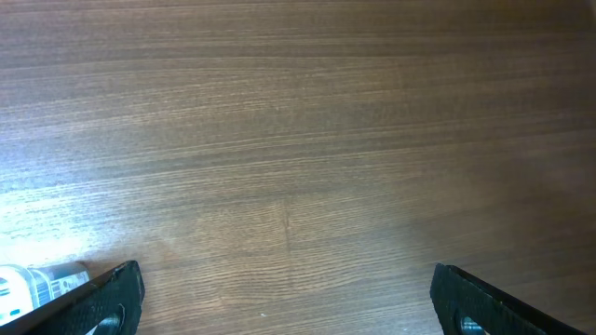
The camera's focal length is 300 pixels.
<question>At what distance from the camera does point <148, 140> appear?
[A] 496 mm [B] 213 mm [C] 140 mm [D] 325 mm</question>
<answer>D</answer>
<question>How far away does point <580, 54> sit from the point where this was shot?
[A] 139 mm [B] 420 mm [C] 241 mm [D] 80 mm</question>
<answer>B</answer>
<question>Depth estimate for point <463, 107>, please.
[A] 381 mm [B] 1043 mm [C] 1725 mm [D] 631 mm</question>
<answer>A</answer>
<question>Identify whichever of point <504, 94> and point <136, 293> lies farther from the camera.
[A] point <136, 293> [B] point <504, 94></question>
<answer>B</answer>
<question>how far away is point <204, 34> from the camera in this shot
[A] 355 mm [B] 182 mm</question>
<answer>A</answer>
